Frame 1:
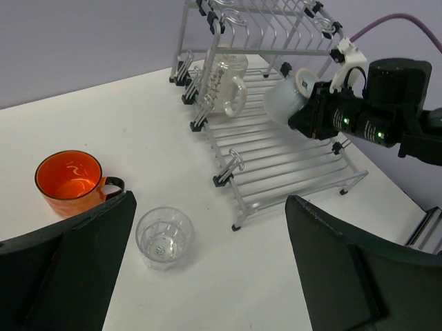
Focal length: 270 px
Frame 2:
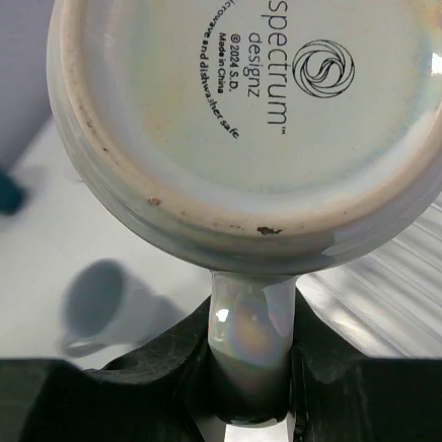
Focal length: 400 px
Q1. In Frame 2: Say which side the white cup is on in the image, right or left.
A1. left

